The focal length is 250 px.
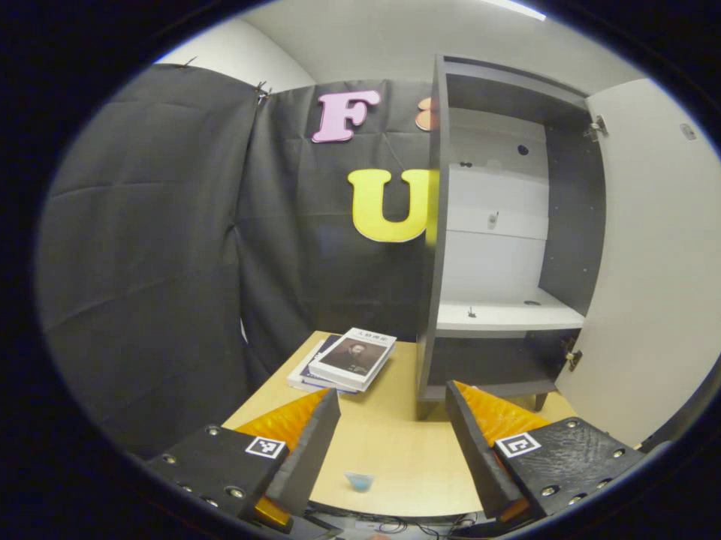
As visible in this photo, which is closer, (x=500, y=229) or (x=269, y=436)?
(x=269, y=436)

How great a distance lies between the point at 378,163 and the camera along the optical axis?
35.63 inches

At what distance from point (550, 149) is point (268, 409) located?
126.2 centimetres

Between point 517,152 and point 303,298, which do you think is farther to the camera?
point 303,298

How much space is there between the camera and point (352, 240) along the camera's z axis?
96.1cm

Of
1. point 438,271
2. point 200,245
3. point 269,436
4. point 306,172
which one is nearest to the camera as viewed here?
point 269,436

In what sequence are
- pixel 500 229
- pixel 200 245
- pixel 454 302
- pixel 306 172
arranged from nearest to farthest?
pixel 454 302, pixel 500 229, pixel 200 245, pixel 306 172

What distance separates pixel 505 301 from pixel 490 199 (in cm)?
35.4

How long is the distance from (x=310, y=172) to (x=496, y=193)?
0.756m

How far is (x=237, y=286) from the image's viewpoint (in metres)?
0.986

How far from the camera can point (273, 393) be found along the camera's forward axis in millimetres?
631

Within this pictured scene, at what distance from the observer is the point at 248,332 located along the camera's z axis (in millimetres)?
1073

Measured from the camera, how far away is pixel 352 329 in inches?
34.26

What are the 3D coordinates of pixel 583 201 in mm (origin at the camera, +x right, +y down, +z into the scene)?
(545, -202, 377)

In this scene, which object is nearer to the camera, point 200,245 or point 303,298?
point 200,245

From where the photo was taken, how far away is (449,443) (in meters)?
0.414

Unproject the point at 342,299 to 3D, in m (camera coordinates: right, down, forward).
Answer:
(-0.081, 0.144, 1.020)

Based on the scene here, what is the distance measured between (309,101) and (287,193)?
56.4 centimetres

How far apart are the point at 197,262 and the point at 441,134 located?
0.955 metres

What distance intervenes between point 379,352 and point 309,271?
51.1 centimetres

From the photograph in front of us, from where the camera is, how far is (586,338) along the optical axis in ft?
1.064

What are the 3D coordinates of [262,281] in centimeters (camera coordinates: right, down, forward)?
(-45.1, 5.9, 103.4)

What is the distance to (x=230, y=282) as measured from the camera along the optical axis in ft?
3.132
